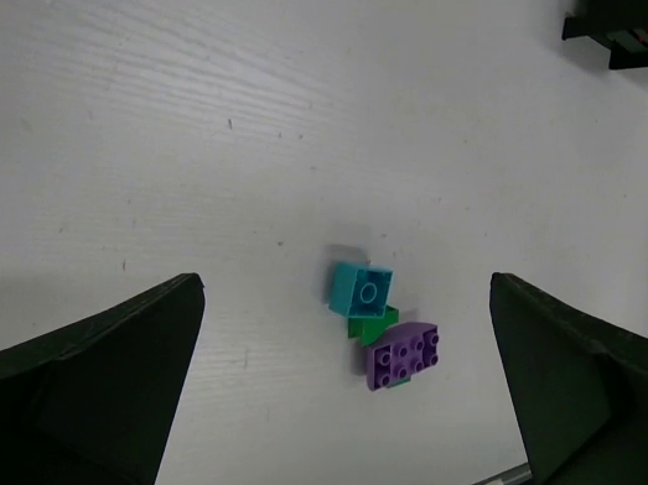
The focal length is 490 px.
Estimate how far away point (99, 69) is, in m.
0.211
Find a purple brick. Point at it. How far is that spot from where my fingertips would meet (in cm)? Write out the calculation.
Where the fingertips would meet: pixel (342, 283), depth ≈ 14.9 cm
Purple brick: pixel (403, 353), depth ≈ 33.6 cm
Forward = object depth - fingertip depth = 33.6 - 14.9 = 18.7 cm
Right of the fingertips ≈ 3.5 cm
Down from the fingertips ≈ 6.9 cm
Straight-line distance = √(forward² + right² + down²) = √(18.7² + 3.5² + 6.9²) = 20.2 cm
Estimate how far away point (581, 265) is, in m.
0.532
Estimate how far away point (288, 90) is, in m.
0.271
